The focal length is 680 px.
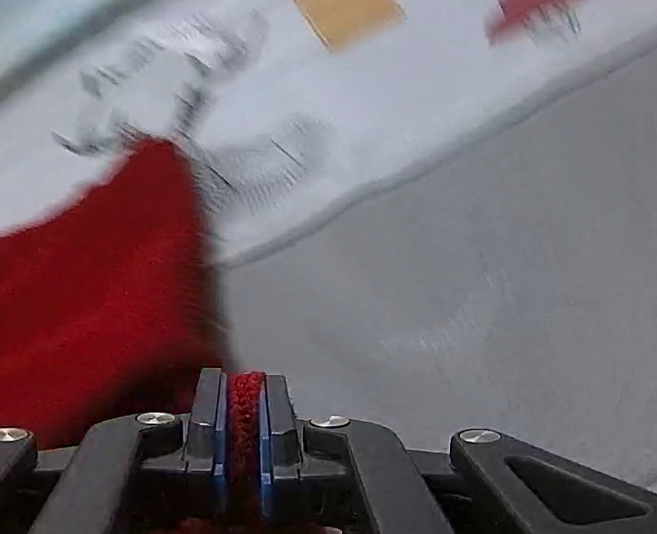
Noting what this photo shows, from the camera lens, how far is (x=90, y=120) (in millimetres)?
510

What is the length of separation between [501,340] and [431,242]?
0.07 meters

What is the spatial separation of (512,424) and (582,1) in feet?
0.87

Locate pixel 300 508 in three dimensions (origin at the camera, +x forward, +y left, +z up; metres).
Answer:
(0.095, 0.003, -0.035)

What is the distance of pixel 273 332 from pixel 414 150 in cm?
12.6

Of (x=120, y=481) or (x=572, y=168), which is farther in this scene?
(x=572, y=168)

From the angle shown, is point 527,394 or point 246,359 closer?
point 527,394

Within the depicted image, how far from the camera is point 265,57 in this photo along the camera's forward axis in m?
0.47

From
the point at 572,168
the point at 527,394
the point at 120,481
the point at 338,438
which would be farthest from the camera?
the point at 572,168

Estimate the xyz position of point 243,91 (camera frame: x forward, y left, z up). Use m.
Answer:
(0.456, 0.057, 0.120)

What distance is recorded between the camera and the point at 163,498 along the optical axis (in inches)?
3.63

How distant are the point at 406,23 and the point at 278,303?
0.699 feet

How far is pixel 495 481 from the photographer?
8.2cm

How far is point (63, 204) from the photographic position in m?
0.43

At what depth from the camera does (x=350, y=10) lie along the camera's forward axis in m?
0.46

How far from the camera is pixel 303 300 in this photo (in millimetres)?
345

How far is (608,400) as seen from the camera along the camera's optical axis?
0.26 m

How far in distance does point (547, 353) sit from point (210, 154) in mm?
252

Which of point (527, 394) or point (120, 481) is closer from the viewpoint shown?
point (120, 481)

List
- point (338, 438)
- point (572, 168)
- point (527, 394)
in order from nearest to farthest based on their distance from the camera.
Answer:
point (338, 438), point (527, 394), point (572, 168)

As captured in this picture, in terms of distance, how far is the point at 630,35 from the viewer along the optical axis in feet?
1.17

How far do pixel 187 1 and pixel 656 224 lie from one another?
0.43 m

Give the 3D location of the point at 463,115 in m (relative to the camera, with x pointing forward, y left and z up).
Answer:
(0.371, -0.076, 0.083)
